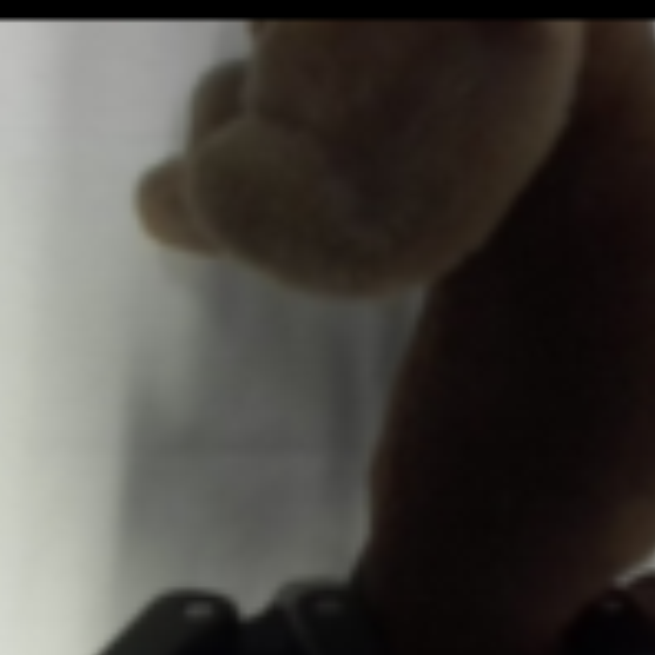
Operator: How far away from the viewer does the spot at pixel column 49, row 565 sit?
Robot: 20.7cm
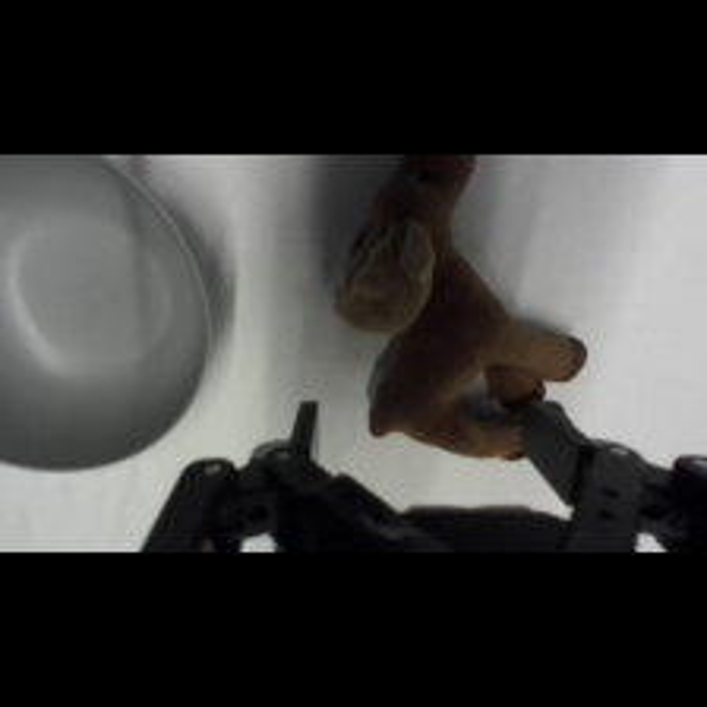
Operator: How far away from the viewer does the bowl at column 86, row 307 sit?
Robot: 24.3cm
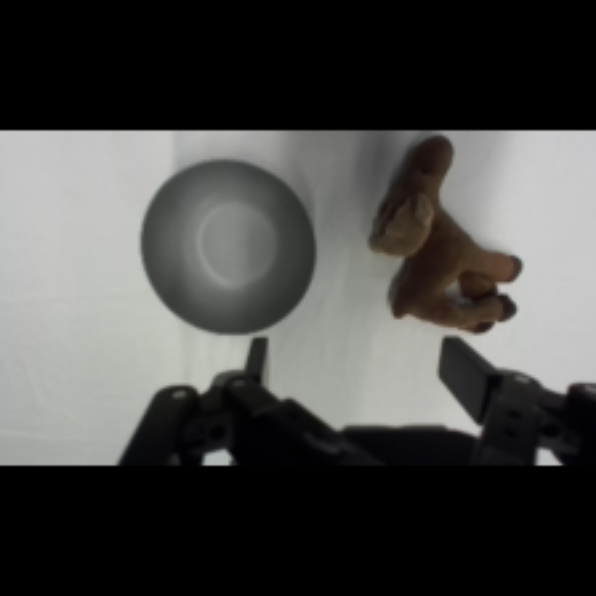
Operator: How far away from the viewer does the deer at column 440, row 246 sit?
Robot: 32.8cm
